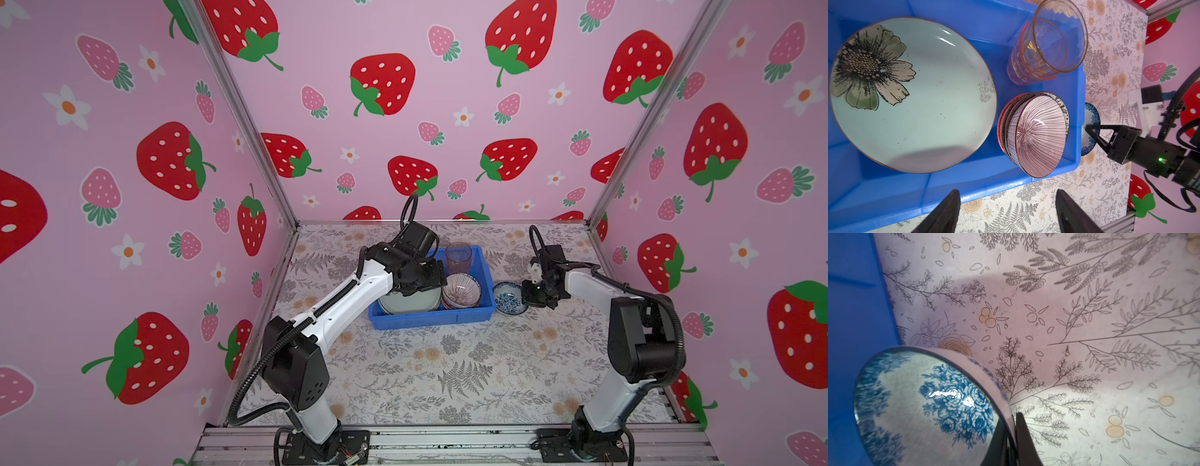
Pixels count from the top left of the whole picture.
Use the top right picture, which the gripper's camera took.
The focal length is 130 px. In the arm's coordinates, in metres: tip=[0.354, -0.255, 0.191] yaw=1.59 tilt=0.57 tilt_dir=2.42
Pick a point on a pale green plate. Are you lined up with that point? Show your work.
Pale green plate: pixel (912, 94)
Spot straight below the gripper: (975, 150)
Offset right in the image ≈ -0.086 m
Offset up in the image ≈ 0.083 m
Image right, in the arm's axes = (cos(yaw), sin(yaw)) = (cos(1.59), sin(1.59)) = (-0.019, 1.000)
Image up, in the arm's axes = (-sin(yaw), cos(yaw)) = (-1.000, -0.019)
Move = offset right * image right + offset up * image up = -0.086 * (-0.019, 1.000) + 0.083 * (-1.000, -0.019) = (-0.081, -0.088) m
New position = tip + move = (0.354, -0.255) + (-0.081, -0.088) = (0.273, -0.343) m
Distance to move = sqrt((-0.081)^2 + (-0.088)^2) = 0.120 m
Lined up (within 0.02 m)? 0.120 >= 0.02, so no
